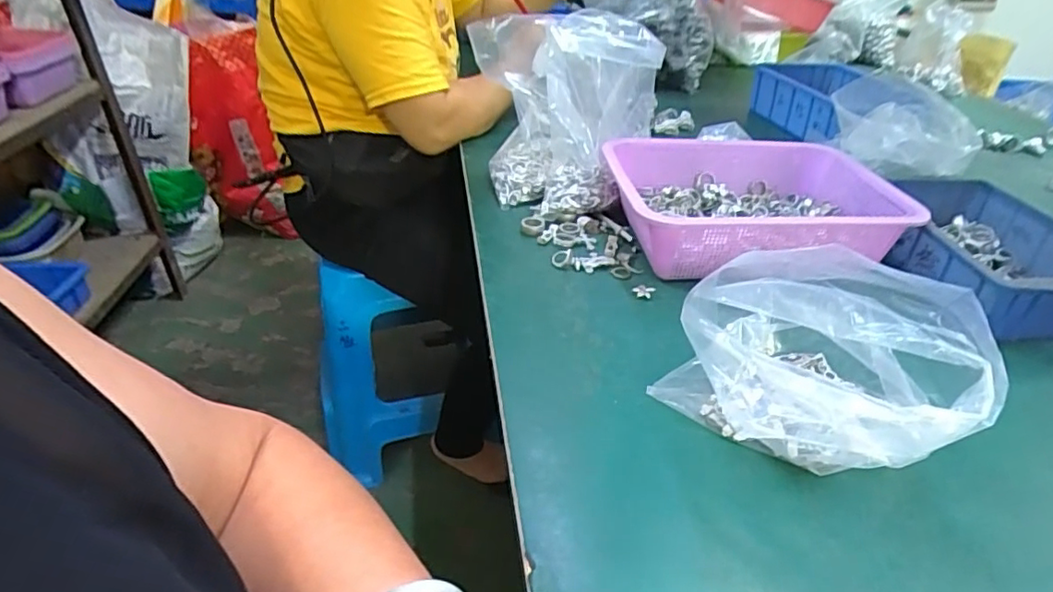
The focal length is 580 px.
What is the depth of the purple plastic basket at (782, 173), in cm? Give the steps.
Edge pixels: (624, 208), (928, 210)
Physical size ≈ 33.9 cm
Apparent size = √((928 - 624)² + (210 - 208)²) = 304 px
Depth = focal length × physical size / apparent size = 580 × 33.9 / 304 = 64.7 cm
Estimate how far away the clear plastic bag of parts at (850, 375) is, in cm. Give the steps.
Edge pixels: (681, 311), (999, 416)
Physical size ≈ 22.6 cm
Apparent size = √((999 - 681)² + (416 - 311)²) = 335 px
Depth = focal length × physical size / apparent size = 580 × 22.6 / 335 = 39.1 cm
